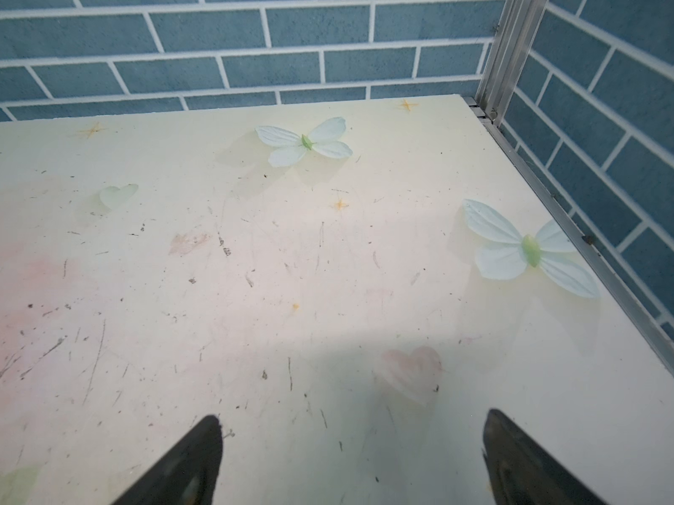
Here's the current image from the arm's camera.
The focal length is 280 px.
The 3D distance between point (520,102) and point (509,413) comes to 15.1 inches.
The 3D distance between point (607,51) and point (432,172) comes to 7.3 inches.
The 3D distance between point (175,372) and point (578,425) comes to 9.2 inches.
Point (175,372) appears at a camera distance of 6.8 inches.
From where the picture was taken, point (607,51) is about 10.3 inches away.
